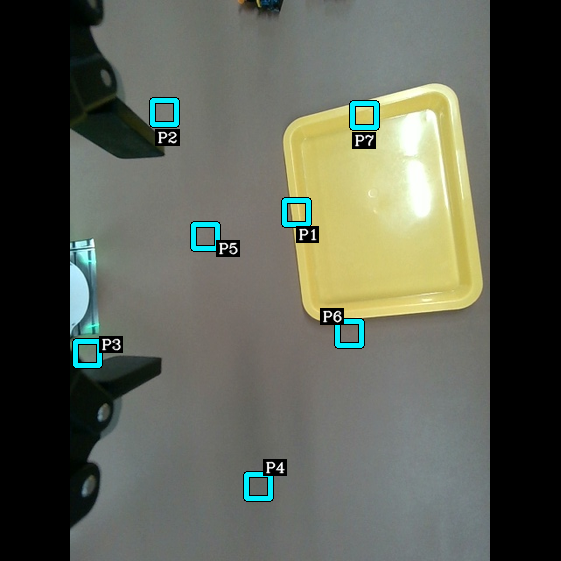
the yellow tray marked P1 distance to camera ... 56.0 centimetres
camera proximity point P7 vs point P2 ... Point P7
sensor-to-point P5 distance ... 62.9 centimetres
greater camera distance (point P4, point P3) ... Point P3
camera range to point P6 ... 55.8 centimetres
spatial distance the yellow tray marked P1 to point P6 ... 21.6 centimetres
